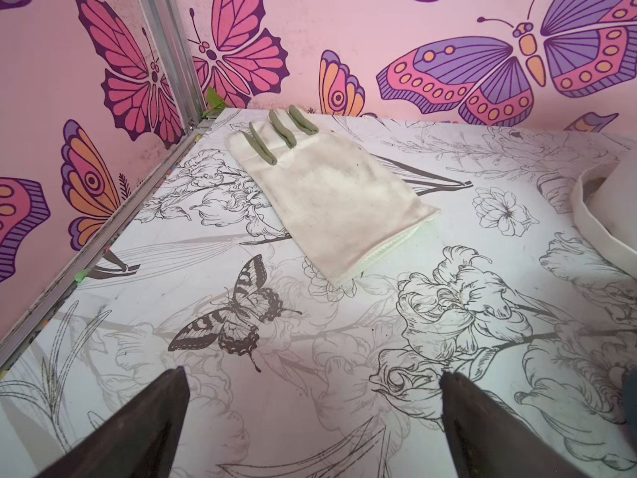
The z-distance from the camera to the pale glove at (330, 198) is 27.2 centimetres.
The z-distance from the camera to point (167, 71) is 39.4 centimetres.
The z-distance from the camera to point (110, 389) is 16.8 centimetres.
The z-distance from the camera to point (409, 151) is 33.5 centimetres.
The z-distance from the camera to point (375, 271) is 22.4 centimetres.
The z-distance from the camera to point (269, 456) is 14.8 centimetres.
